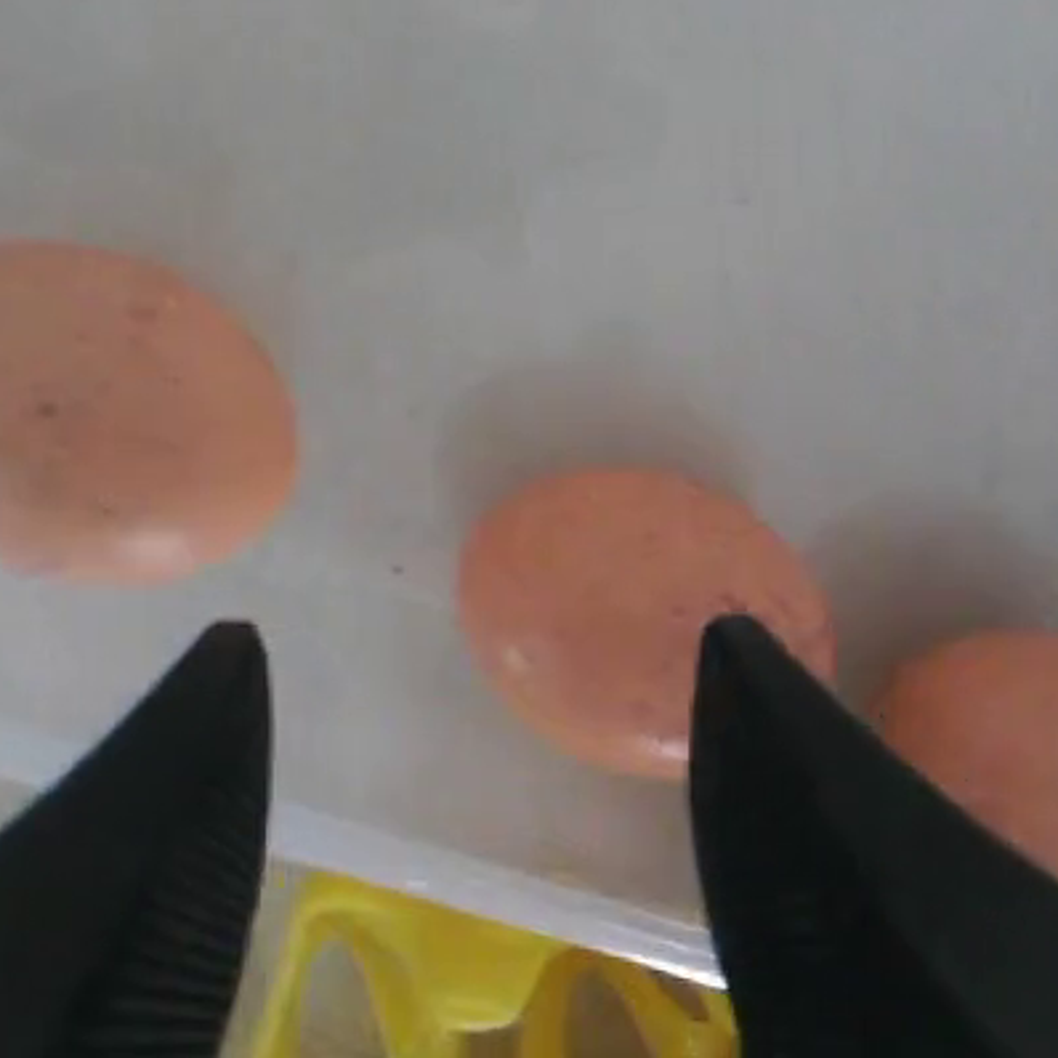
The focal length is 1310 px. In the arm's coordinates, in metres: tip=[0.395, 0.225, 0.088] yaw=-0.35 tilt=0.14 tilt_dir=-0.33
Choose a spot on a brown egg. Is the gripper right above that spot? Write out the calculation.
Brown egg: at (57, 400)
Where the gripper would land: (400, 372)
Offset right in the picture: about -0.044 m
Offset up in the picture: about 0.013 m (measured parallel to the ground, though from here the point appears below the landing spot)
Picture right, in the arm's axes = (cos(yaw), sin(yaw)) = (cos(-0.35), sin(-0.35)) = (0.939, -0.343)
Picture up, in the arm's axes = (-sin(yaw), cos(yaw)) = (0.343, 0.939)
Move = offset right * picture right + offset up * picture up = -0.044 * (0.939, -0.343) + 0.013 * (0.343, 0.939) = (-0.037, 0.027) m
Goal = tip + move = (0.395, 0.225) + (-0.037, 0.027) = (0.358, 0.252) m
Length of the move = sqrt((-0.037)^2 + 0.027^2) = 0.046 m
Lined up (within 0.02 m)? 0.046 >= 0.02, so no
